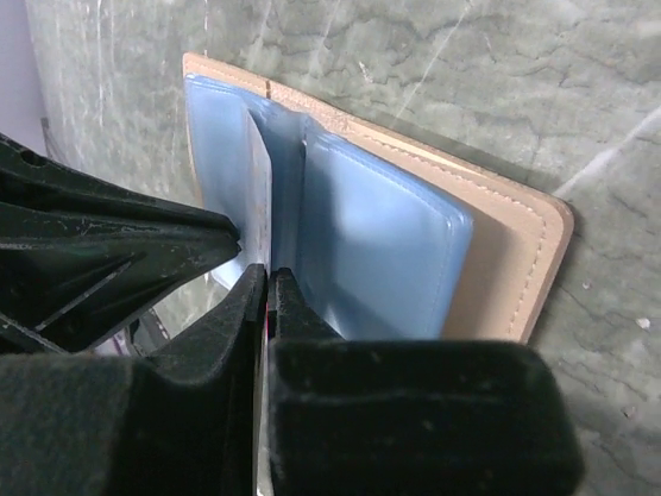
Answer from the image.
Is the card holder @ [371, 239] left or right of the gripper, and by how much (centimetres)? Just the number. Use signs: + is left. -2.3
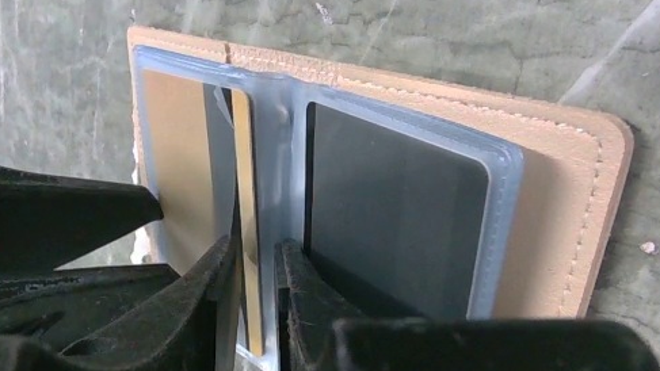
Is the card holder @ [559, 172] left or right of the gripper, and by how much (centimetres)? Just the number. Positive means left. -4.9
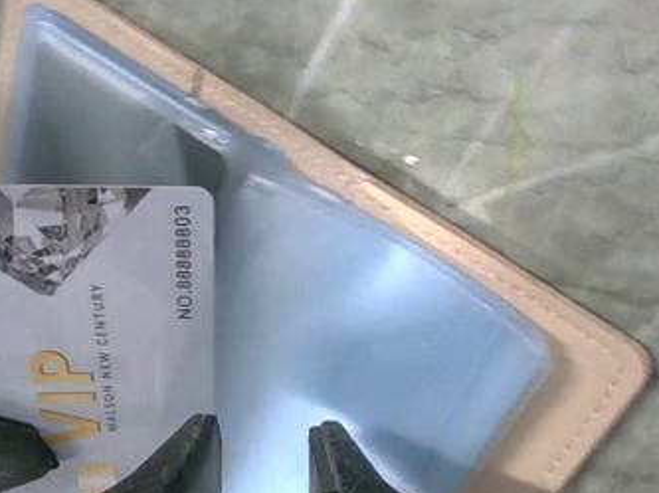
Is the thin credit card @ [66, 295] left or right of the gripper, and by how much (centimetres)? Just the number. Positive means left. 3.9
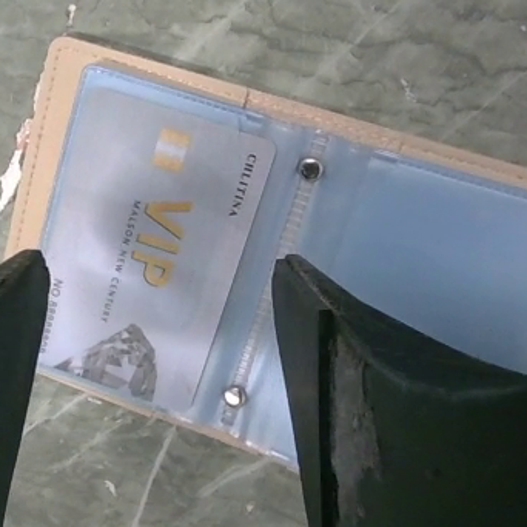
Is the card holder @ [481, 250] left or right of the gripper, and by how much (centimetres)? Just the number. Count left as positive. -8.1
